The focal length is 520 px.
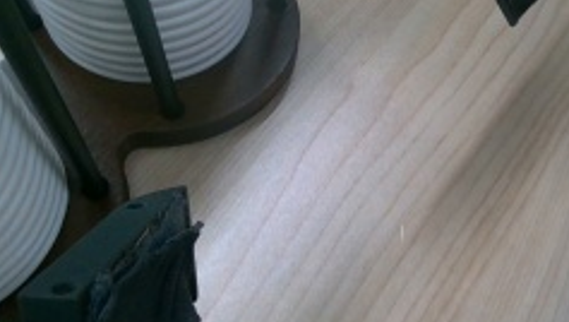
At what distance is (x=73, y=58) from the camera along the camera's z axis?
19.8 centimetres

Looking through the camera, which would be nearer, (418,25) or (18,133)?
(18,133)

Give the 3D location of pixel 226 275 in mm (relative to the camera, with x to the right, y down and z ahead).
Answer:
(-18, 38, 172)

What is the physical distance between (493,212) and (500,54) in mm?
80

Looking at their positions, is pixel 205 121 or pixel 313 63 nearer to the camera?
pixel 205 121

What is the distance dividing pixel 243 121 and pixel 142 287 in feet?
0.406

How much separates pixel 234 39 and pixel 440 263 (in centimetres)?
11.1

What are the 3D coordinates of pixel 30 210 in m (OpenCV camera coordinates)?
(-0.068, 0.014, 0.149)

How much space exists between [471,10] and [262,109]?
0.112 meters

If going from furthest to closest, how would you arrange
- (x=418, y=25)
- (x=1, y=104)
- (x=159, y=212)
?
(x=418, y=25)
(x=1, y=104)
(x=159, y=212)

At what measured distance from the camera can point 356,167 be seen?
7.67 inches

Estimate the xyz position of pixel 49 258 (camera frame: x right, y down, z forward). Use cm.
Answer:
(-7.0, 2.9, 16.3)

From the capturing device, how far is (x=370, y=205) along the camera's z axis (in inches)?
7.35

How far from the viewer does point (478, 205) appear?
7.41 inches

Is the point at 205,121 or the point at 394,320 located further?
the point at 205,121

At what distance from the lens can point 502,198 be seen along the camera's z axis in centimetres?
19.0

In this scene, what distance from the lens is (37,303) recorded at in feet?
0.219

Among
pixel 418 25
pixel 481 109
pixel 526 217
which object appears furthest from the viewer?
pixel 418 25

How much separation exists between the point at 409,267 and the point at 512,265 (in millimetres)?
38

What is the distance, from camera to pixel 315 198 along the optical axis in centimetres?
18.8

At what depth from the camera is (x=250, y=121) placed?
0.667 feet

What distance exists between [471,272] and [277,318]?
7.0cm

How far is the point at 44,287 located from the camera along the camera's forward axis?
69 millimetres
